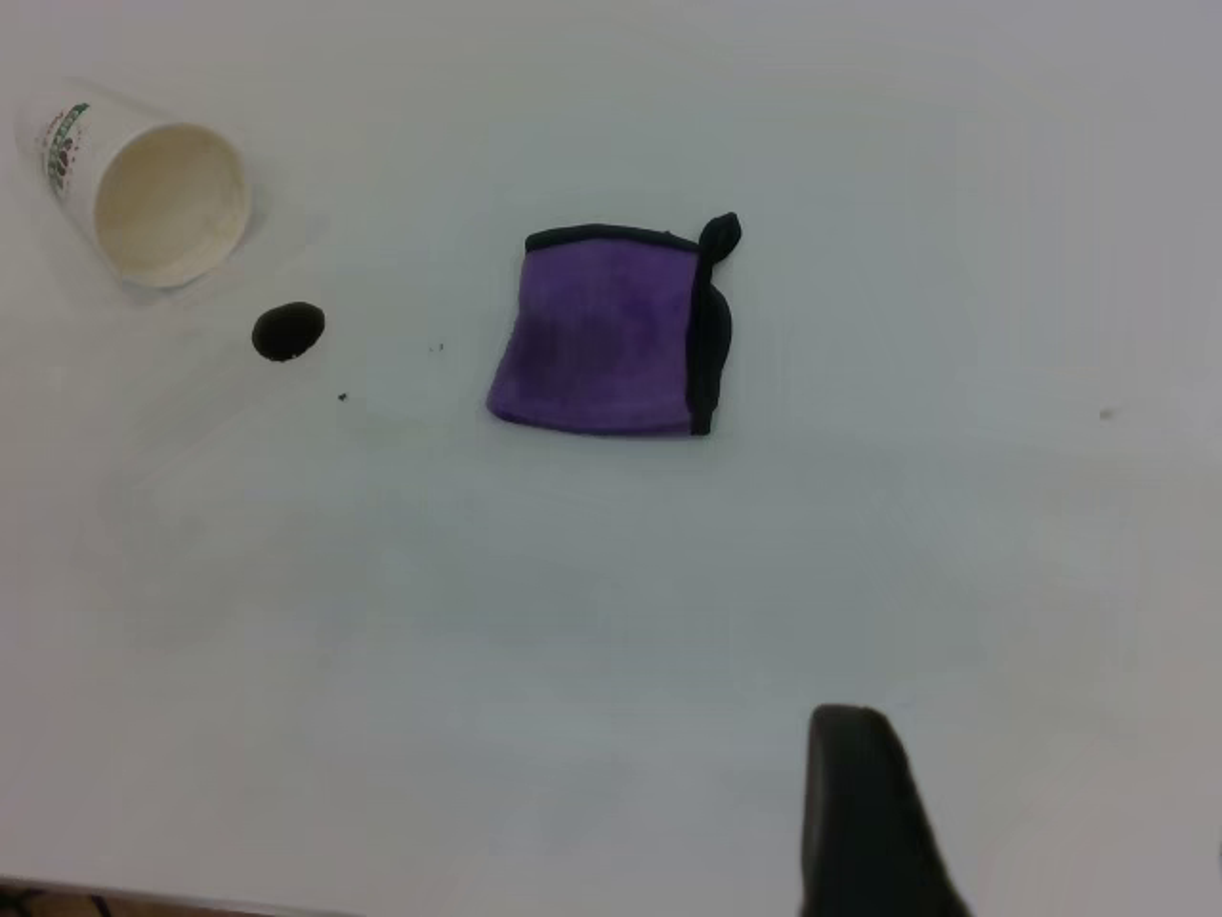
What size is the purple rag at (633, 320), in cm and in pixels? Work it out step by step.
True size: about 10.9 cm
Endpoints: (519, 310), (730, 330)
Size in the image = sqrt((730 - 519)^2 + (330 - 310)^2) = 212 px
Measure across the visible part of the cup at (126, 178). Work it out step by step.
True size: about 7.5 cm
Endpoints: (74, 221), (194, 124)
Size in the image = sqrt((194 - 74)^2 + (221 - 124)^2) = 154 px
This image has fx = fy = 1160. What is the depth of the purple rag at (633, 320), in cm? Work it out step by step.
Distance from the camera = focal length * true size / size in the image = 1160 * 10.9 / 212 = 59.6 cm
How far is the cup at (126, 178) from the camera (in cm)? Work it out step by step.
Distance from the camera = focal length * true size / size in the image = 1160 * 7.5 / 154 = 56.5 cm
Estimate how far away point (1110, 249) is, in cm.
59.5
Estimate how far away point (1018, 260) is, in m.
0.597
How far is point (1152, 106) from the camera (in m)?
0.628
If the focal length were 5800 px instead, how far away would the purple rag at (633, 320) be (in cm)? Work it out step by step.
Distance from the camera = focal length * true size / size in the image = 5800 * 10.9 / 212 = 298.2 cm
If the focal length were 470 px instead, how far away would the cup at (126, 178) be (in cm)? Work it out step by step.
Distance from the camera = focal length * true size / size in the image = 470 * 7.5 / 154 = 22.9 cm
